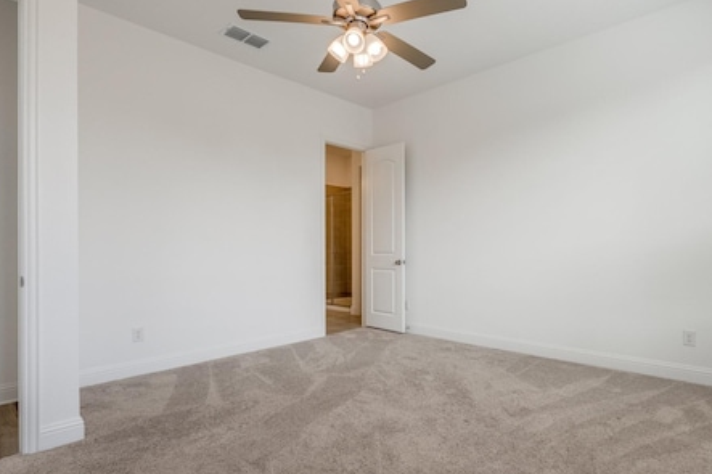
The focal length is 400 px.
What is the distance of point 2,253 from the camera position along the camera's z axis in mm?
3217

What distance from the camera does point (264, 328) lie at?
4.33 m

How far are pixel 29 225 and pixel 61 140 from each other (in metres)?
0.47

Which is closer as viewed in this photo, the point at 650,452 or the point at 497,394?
the point at 650,452

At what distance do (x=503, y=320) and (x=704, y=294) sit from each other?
1.70m

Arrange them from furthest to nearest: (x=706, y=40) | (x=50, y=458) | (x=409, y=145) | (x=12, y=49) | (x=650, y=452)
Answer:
(x=409, y=145), (x=12, y=49), (x=706, y=40), (x=50, y=458), (x=650, y=452)

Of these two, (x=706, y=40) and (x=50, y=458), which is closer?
(x=50, y=458)

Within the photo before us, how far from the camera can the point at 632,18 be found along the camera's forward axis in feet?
10.1

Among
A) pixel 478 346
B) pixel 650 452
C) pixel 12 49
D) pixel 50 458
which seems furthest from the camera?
pixel 478 346

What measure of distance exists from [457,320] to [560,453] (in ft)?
8.11

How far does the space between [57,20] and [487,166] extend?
3.40 metres

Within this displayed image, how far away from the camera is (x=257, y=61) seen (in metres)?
4.19

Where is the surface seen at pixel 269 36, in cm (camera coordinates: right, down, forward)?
(-69, -171, 366)

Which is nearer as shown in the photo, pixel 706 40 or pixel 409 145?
pixel 706 40

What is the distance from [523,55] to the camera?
378 cm

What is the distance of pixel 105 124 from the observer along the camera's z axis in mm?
3519

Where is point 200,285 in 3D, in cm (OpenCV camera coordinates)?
(-138, 45, 396)

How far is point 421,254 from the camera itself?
4746mm

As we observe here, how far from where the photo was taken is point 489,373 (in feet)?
10.4

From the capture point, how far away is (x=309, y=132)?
15.6 ft

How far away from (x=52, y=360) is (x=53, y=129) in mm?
1202

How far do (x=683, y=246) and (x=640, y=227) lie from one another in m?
0.34

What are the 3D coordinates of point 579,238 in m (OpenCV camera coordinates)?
(2.01, 0.02, 3.36)
